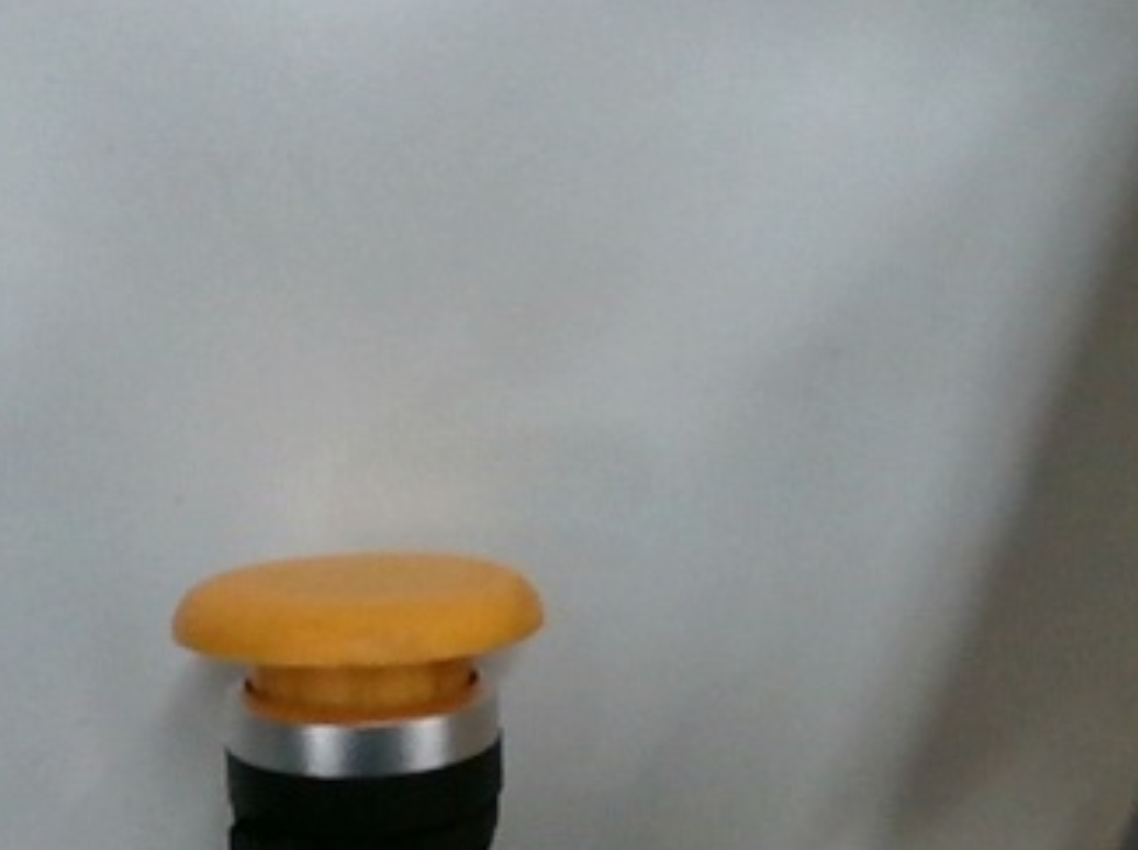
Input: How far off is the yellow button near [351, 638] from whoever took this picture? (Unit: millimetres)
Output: It's about 135 millimetres away.
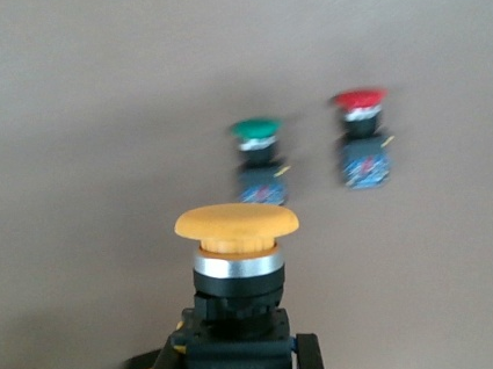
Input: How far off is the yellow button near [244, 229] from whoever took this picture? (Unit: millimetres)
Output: It's about 137 millimetres away.
